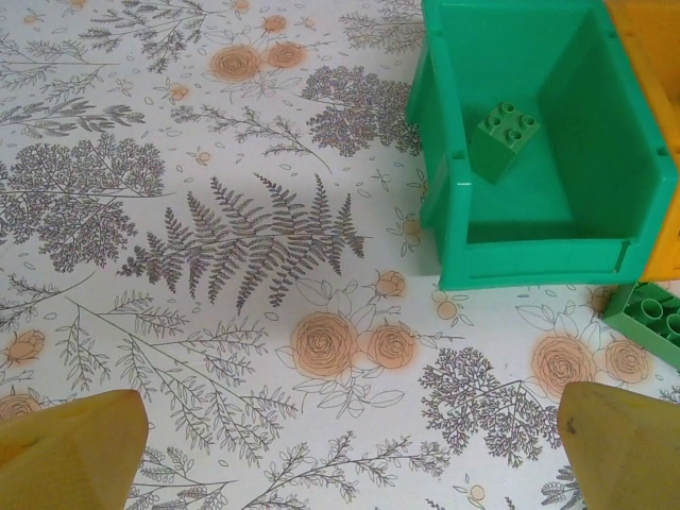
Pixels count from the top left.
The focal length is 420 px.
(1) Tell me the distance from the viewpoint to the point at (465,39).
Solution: 28 cm
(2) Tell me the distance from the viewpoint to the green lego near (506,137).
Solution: 27 cm
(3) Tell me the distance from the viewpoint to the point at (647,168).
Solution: 22 cm
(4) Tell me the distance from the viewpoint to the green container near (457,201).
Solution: 21 cm
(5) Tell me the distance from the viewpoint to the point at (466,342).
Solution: 25 cm
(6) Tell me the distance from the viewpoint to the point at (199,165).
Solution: 30 cm
